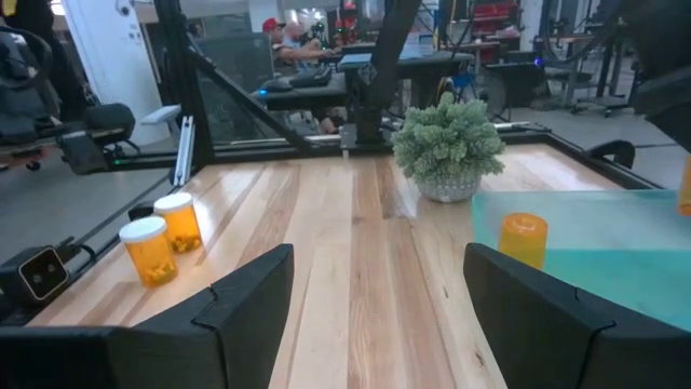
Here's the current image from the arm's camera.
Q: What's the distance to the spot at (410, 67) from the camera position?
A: Approximately 115.6 centimeters.
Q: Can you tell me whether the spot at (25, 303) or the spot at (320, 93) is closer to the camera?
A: The spot at (25, 303) is closer to the camera.
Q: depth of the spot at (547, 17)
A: I'd say 325.3 centimeters.
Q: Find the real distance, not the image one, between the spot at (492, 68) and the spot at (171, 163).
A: Estimated: 336.8 centimeters.
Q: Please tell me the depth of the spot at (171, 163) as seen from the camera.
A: That's 76.7 centimeters.
